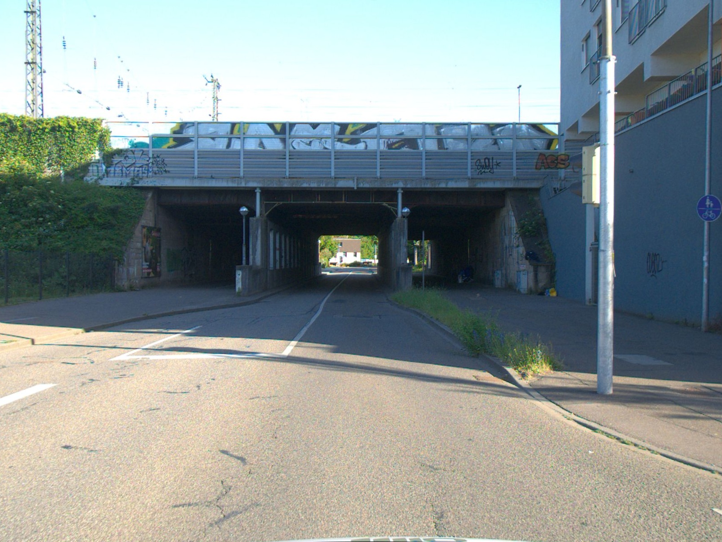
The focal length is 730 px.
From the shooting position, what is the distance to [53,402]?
8.74 m

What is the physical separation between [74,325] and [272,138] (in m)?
22.4

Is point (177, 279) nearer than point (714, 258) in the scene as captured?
No

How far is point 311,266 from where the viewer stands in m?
75.1

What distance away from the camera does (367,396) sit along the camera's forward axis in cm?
902

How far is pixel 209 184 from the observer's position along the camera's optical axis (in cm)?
3995

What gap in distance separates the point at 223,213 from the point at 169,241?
244 inches

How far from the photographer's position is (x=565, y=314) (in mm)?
22455

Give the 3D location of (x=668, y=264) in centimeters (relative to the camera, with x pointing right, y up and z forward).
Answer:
(856, 17, 2018)

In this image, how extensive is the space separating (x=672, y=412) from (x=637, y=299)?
14.9 m

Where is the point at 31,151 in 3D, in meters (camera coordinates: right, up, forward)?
(-18.01, 6.22, 40.06)

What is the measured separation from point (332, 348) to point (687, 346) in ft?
22.5

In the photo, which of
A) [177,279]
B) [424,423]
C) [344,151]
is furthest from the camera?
[177,279]

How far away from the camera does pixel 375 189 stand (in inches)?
1627

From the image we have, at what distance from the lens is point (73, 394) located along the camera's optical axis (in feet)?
30.1

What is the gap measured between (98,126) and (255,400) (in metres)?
35.3

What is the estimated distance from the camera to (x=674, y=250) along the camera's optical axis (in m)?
19.8

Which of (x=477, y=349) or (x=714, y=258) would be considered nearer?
(x=477, y=349)

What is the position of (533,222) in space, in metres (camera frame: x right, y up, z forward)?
(8.77, 2.34, 36.89)

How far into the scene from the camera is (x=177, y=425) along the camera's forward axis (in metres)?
7.21

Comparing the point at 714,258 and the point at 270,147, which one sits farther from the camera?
the point at 270,147

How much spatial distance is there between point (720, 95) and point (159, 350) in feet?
45.8

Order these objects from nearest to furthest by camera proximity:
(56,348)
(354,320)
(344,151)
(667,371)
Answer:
1. (667,371)
2. (56,348)
3. (354,320)
4. (344,151)
